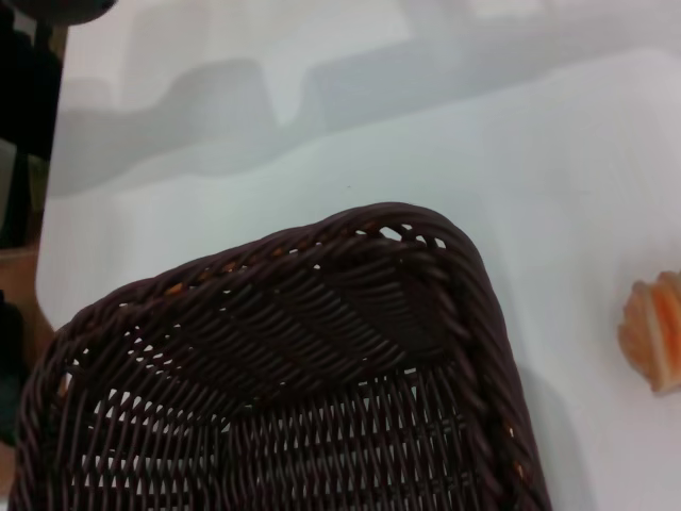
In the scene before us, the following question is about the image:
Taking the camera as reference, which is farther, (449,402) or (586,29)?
(586,29)

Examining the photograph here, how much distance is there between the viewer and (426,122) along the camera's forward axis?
0.451 m

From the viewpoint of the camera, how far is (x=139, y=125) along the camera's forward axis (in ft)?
1.698

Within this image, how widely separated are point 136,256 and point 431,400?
23.8cm

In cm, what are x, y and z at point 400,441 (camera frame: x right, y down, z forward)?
(2.8, 9.9, 34.8)

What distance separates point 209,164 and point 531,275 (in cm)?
24.9

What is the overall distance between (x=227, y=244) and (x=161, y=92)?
16.2 centimetres

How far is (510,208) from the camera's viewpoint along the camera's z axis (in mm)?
406

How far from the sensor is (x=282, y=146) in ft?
1.559

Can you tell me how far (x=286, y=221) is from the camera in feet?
1.463

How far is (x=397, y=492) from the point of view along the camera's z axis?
1.103ft

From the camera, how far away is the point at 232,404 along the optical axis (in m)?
0.383

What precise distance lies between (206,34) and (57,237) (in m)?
0.207

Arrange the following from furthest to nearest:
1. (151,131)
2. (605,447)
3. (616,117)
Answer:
(151,131), (616,117), (605,447)

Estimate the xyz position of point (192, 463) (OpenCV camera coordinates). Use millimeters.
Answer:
(-89, 119, 372)

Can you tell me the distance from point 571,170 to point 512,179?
36mm

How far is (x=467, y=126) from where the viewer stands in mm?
440

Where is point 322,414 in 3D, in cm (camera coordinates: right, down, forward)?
(-1.4, 9.0, 36.9)

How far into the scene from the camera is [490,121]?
17.20 inches

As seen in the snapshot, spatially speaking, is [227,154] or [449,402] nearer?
[449,402]

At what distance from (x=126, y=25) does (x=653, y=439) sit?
0.518 m

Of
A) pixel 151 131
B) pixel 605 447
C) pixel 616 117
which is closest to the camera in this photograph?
pixel 605 447

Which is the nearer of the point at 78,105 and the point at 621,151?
the point at 621,151
